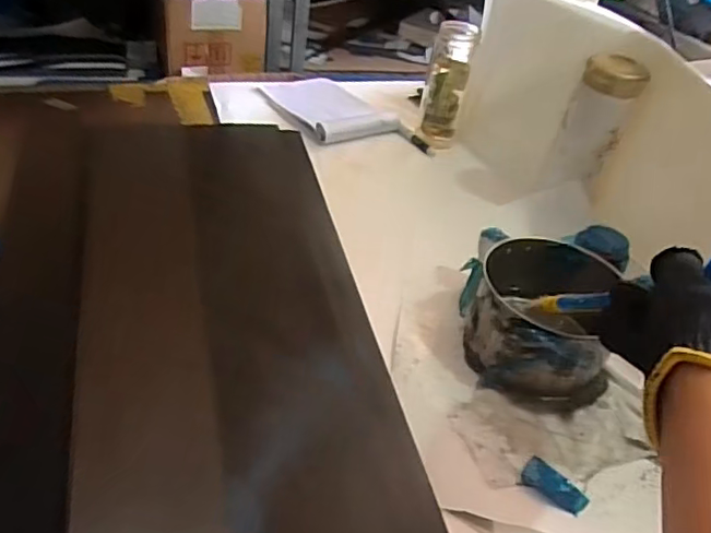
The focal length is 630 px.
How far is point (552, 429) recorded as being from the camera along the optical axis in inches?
21.31

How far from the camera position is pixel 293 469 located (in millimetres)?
490

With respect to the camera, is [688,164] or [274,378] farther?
[688,164]

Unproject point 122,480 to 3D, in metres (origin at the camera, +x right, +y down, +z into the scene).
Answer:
(-0.171, 0.157, 0.458)

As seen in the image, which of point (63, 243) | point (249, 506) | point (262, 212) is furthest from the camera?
point (262, 212)

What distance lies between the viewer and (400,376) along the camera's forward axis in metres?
0.574

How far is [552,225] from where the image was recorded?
77.2 cm

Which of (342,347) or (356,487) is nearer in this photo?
(356,487)

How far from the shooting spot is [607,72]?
2.244 feet

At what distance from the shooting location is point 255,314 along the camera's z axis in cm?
61.8

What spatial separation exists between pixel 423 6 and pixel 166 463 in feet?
6.080

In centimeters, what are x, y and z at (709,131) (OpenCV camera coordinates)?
(35.4, -13.5, 63.9)

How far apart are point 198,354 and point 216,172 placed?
12.37 inches

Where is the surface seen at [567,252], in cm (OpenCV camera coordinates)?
(21.0, -1.4, 62.9)

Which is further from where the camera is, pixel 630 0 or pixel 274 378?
pixel 630 0

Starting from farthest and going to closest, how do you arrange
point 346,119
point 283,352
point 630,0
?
point 630,0 > point 346,119 > point 283,352

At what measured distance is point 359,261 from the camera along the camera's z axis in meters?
0.705

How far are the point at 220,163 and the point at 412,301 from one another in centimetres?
33.6

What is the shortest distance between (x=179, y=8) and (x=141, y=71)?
20.7 centimetres

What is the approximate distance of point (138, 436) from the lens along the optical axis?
492 millimetres

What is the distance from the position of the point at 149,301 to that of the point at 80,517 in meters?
0.222

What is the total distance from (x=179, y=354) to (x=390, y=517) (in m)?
0.232

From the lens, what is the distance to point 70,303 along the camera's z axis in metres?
0.591
